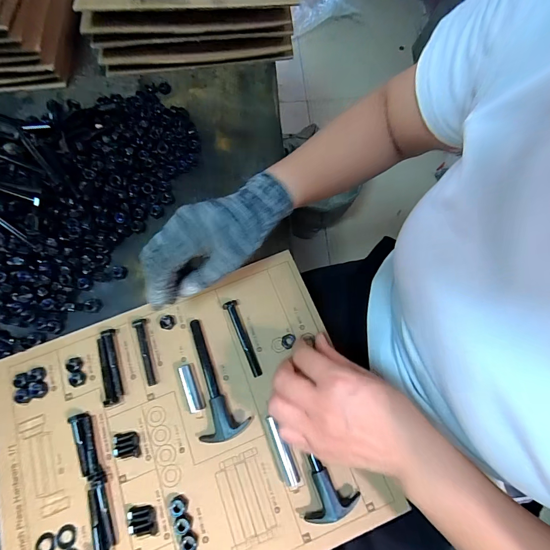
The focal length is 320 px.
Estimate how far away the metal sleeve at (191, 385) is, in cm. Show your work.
Edge pixels: (183, 363), (198, 412)
Real size ≈ 5.6 cm
Size in pixels = √((198 - 183)² + (412 - 363)²) = 51 px
Distance from the camera = focal length · real size / size in pixels = 320 · 5.6 / 51 = 35.1 cm
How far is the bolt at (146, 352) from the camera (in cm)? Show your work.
Edge pixels: (139, 318), (149, 386)
Real size ≈ 7.7 cm
Size in pixels = √((149 - 139)² + (386 - 318)²) = 69 px
Distance from the camera = focal length · real size / size in pixels = 320 · 7.7 / 69 = 35.7 cm
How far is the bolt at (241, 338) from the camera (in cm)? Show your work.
Edge pixels: (228, 301), (256, 377)
Real size ≈ 9.3 cm
Size in pixels = √((256 - 228)² + (377 - 301)²) = 81 px
Distance from the camera = focal length · real size / size in pixels = 320 · 9.3 / 81 = 36.7 cm
